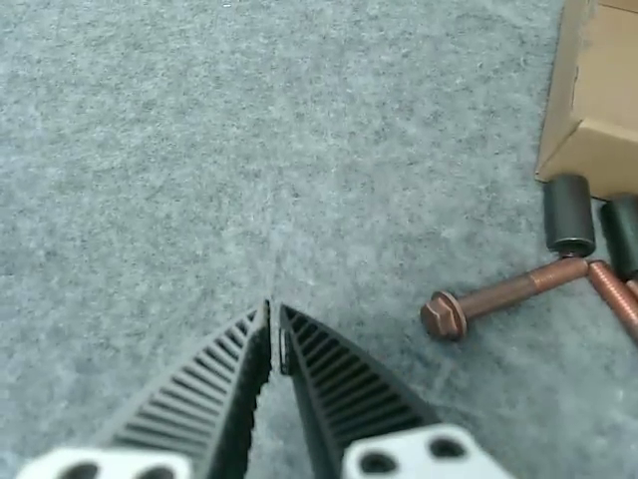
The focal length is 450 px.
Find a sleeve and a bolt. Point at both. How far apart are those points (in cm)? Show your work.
Sleeve: pixel (568, 214), depth ≈ 18.0 cm
Bolt: pixel (498, 297), depth ≈ 16.7 cm
Difference in the image plane ≈ 4.6 cm
Depth difference = 18.0 − 16.7 = 1.3 cm
Straight-line distance = √(difference in the image plane² + depth difference²) = √(4.6² + 1.3²) = 4.8 cm
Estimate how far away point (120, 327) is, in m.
0.174
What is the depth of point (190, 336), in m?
0.171
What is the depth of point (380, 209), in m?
0.195
